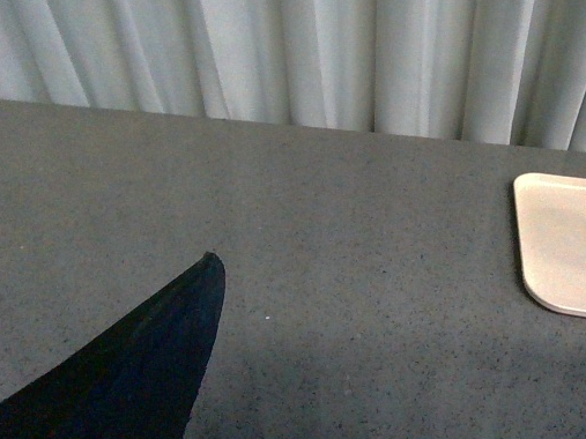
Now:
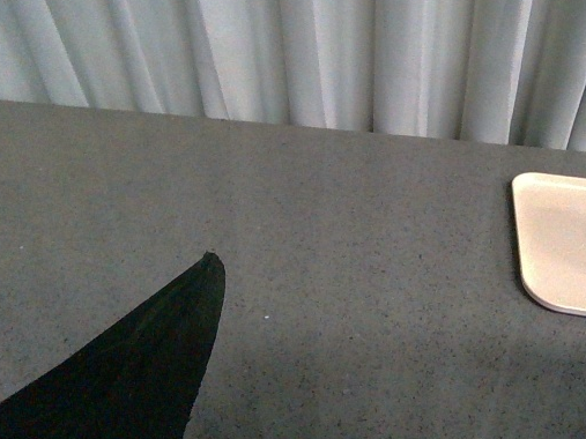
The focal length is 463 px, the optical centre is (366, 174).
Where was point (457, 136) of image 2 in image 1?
[458, 137]
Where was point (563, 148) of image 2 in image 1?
[565, 148]
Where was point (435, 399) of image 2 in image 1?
[436, 400]
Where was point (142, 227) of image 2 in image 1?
[143, 227]
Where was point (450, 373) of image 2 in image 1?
[451, 375]
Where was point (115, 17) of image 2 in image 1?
[116, 17]
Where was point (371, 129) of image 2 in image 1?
[372, 129]
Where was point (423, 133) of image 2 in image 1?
[425, 133]
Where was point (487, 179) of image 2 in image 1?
[488, 180]
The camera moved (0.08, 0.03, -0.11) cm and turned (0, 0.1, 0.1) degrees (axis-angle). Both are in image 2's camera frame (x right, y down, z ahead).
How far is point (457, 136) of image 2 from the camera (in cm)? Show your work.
Same point in image 1: (458, 137)
Lens distortion: small
With the camera's turn undone = (458, 137) rotated by (0, -0.1, -0.1) degrees = (457, 137)
Disparity in y = 137 - 136 = 1 px, too small to triangulate
Estimated depth ~ 72.5 cm
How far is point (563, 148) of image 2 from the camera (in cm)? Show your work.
Same point in image 1: (565, 148)
Lens distortion: small
With the camera's turn undone = (565, 148) rotated by (0, -0.1, -0.1) degrees = (564, 148)
Disparity in x = 564 - 563 = 1 px, too small to triangulate
Estimated depth ~ 67.8 cm
